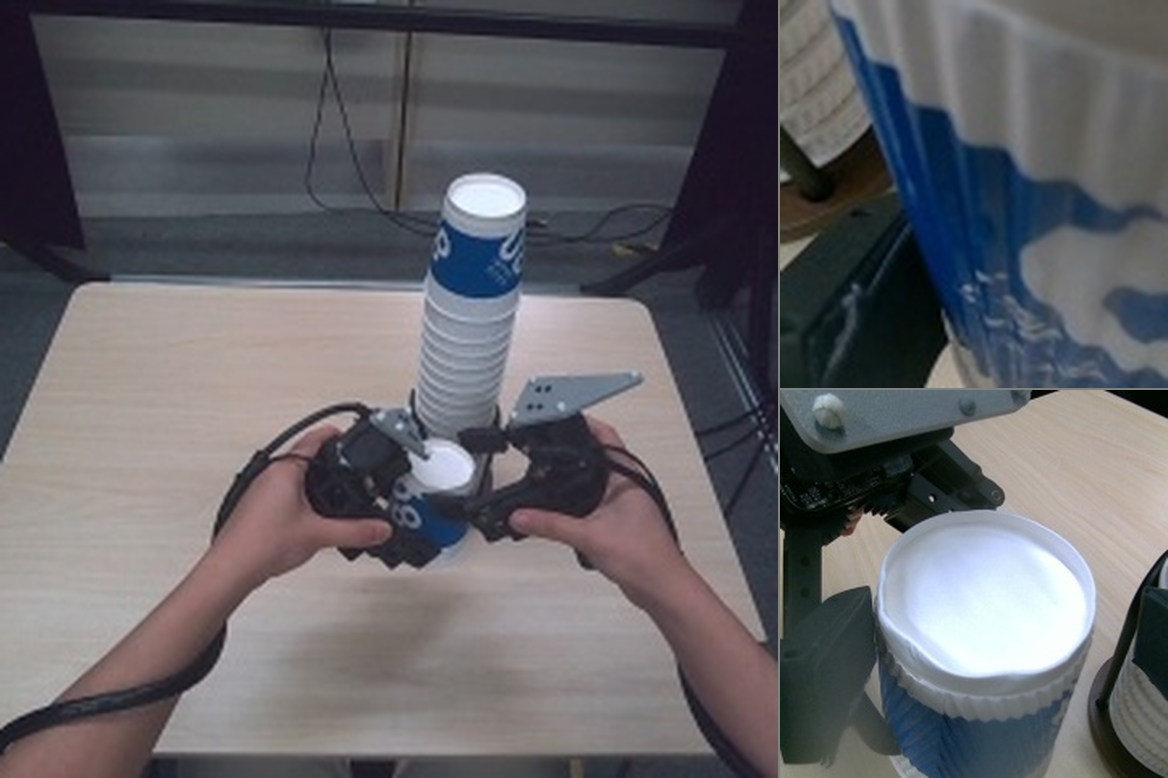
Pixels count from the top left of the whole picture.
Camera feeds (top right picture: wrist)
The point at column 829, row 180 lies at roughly 20.8 centimetres from the camera.
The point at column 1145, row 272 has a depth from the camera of 5.1 centimetres.
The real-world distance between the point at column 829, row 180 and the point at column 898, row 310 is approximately 12.7 centimetres.
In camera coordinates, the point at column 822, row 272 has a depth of 8.1 centimetres.
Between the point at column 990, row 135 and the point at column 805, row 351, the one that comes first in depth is the point at column 990, row 135.
